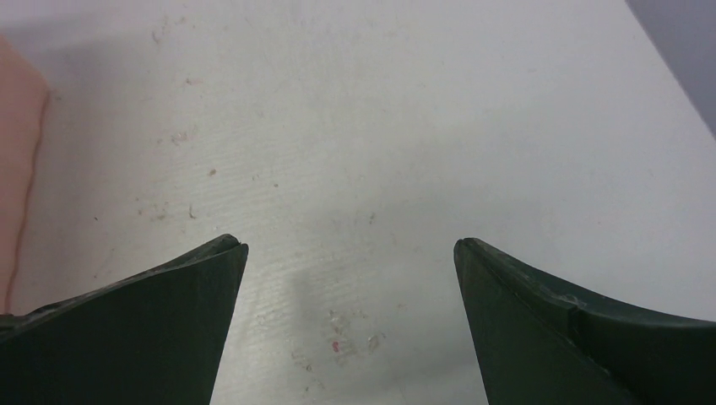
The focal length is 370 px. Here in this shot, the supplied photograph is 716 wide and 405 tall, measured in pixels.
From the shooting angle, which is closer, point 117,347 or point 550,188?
point 117,347

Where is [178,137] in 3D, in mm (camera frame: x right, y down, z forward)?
(-115, -42, 238)

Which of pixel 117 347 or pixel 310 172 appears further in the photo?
pixel 310 172

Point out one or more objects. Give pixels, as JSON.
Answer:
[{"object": "bin", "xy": [15, 152]}]

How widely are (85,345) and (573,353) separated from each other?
9.1 cm

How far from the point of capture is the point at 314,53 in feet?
0.835

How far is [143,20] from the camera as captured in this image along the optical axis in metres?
0.271

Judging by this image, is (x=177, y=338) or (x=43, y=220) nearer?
(x=177, y=338)

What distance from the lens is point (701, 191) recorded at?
21.2cm

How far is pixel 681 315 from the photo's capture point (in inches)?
7.57

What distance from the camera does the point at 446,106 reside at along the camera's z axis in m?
0.237

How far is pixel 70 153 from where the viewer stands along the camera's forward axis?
0.238 meters

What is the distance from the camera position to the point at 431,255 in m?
0.207

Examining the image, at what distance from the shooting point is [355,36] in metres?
0.258

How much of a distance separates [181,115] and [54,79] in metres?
0.103

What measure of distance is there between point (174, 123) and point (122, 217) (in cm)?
6.8

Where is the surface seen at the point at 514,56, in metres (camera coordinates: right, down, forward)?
(0.108, -0.099, 0.247)

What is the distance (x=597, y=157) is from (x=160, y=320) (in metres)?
0.243
